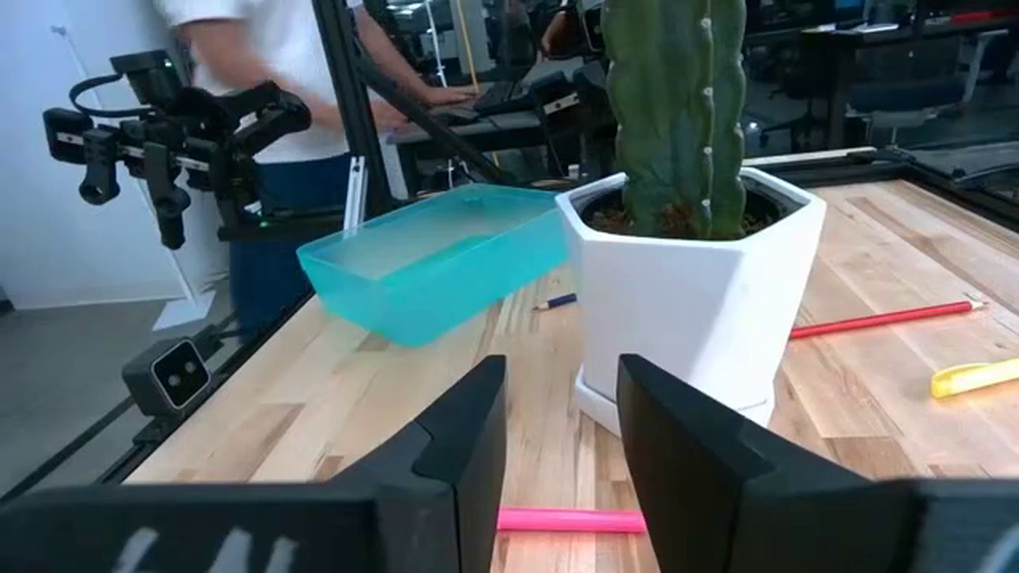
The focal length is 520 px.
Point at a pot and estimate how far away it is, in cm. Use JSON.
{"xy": [688, 301], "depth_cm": 24.7}
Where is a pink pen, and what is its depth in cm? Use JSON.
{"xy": [518, 519], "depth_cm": 27.2}
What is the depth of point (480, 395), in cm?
8.3
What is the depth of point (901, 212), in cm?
57.7
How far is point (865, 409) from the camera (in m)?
0.316
